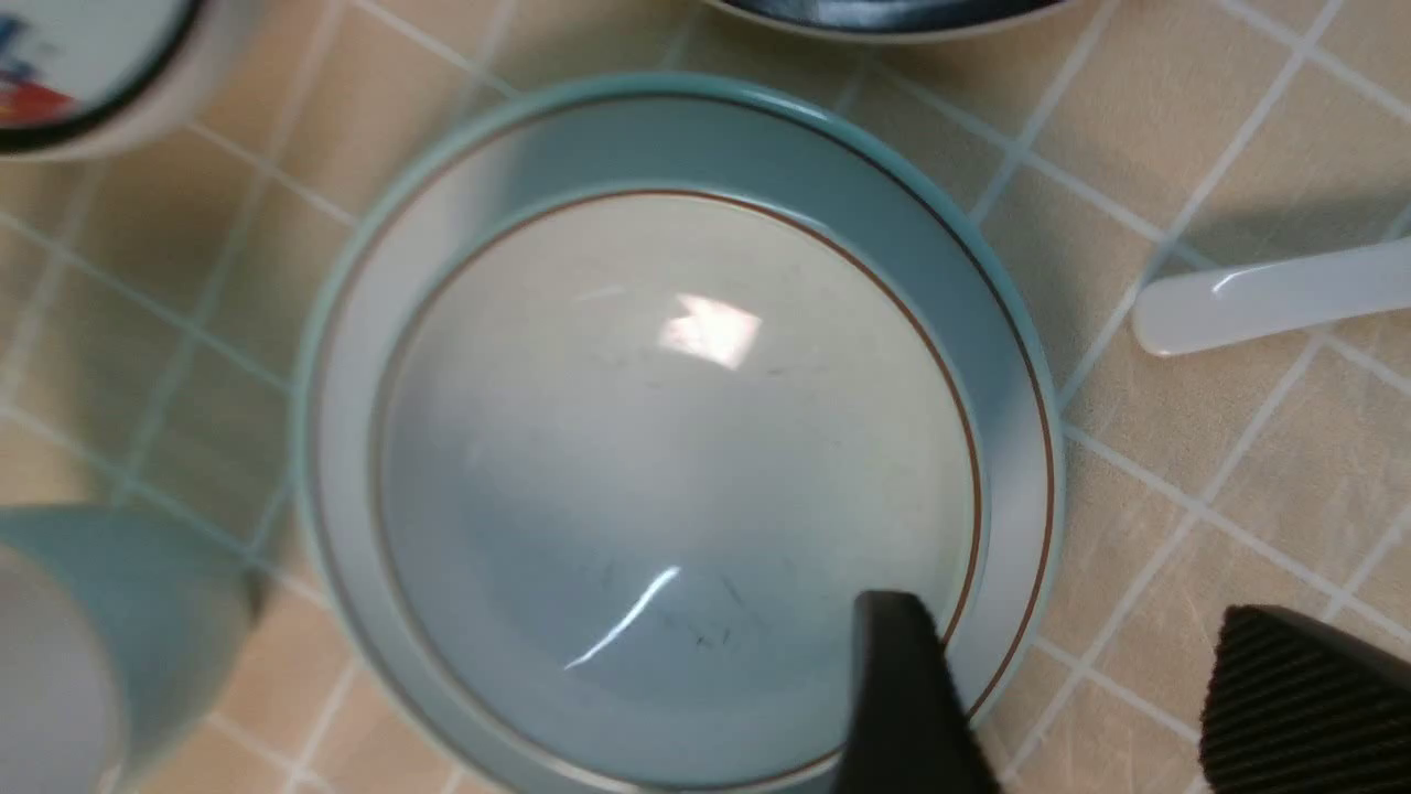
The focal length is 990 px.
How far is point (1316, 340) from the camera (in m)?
0.218
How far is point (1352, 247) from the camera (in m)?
0.211
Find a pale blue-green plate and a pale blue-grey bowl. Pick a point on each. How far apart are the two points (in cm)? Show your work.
Pale blue-green plate: pixel (998, 331), depth ≈ 20.9 cm
Pale blue-grey bowl: pixel (674, 475), depth ≈ 23.4 cm
Offset in the image plane ≈ 7.6 cm
Depth offset = 23.4 - 20.9 = 2.5 cm
Distance = √(offset in the image plane² + depth offset²) = √(7.6² + 2.5²) = 8.0 cm
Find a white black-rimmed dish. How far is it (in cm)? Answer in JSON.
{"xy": [78, 77], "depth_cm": 18.5}
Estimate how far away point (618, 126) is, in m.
0.214
